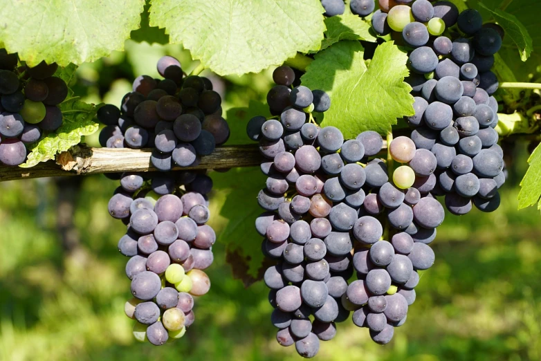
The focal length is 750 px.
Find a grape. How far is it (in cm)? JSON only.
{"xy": [488, 163], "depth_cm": 39.2}
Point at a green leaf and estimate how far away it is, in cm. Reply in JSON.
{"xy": [362, 87], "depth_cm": 39.7}
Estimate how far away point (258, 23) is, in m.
0.371
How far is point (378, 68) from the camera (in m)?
0.388
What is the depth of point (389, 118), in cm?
38.6
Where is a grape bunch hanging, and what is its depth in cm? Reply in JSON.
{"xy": [166, 196], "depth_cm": 41.6}
